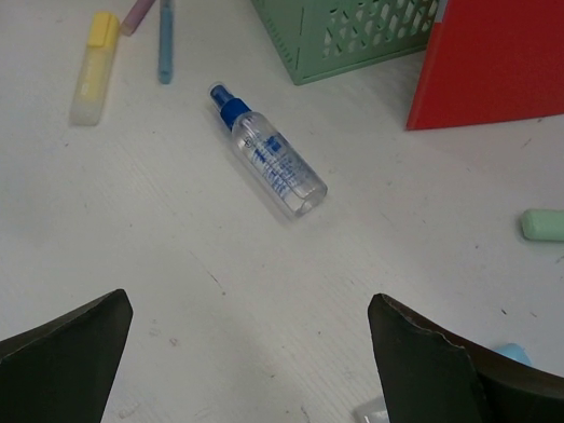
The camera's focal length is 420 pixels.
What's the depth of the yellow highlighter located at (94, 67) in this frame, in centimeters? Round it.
Roughly 36 cm

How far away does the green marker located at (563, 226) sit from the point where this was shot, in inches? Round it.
Roughly 12 in

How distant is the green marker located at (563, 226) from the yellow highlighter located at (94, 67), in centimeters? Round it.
Roughly 40 cm

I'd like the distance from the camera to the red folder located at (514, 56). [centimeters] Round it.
Roughly 31 cm

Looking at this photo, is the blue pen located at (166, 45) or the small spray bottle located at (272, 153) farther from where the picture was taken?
The blue pen

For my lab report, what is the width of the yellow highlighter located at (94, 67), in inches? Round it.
Roughly 1 in

